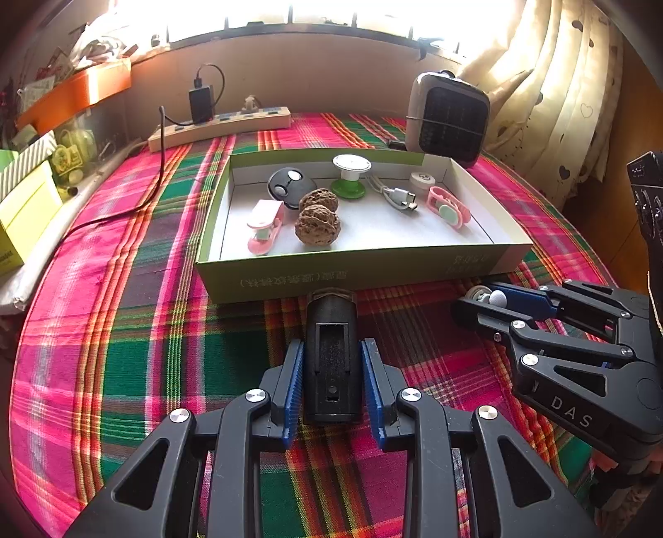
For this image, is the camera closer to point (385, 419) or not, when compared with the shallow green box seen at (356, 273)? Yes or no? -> yes
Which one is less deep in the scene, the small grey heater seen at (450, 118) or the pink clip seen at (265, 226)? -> pink clip
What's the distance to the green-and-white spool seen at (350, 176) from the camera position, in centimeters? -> 21.1
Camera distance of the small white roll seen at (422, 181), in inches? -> 9.0
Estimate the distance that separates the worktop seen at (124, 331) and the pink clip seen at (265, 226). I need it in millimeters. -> 119
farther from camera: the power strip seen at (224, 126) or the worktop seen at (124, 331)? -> power strip
